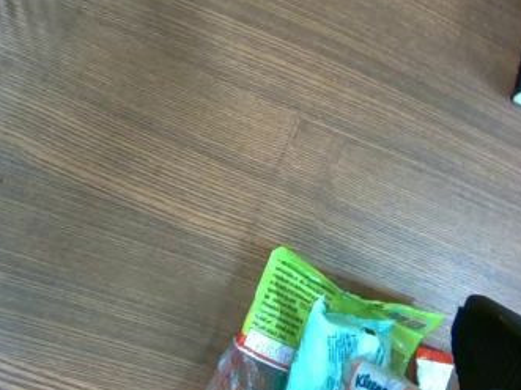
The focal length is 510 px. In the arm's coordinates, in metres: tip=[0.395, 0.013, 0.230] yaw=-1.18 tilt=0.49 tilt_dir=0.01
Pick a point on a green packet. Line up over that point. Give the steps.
Green packet: at (291, 283)
Where the gripper would land: (126, 193)
Error right in the picture ~ 0.107 m
Error up in the picture ~ -0.058 m
Picture right, in the arm's axes = (cos(yaw), sin(yaw)) = (cos(-1.18), sin(-1.18)) = (0.381, -0.925)
Picture up, in the arm's axes = (-sin(yaw), cos(yaw)) = (0.925, 0.381)
Move = error right * picture right + error up * picture up = 0.107 * (0.381, -0.925) + (-0.058) * (0.925, 0.381) = (-0.013, -0.121) m
New position = tip + move = (0.395, 0.013) + (-0.013, -0.121) = (0.382, -0.108) m
Distance to move = sqrt((-0.013)**2 + (-0.121)**2) = 0.122 m
Already lined up (within 0.02 m)? 0.122 >= 0.02, so no
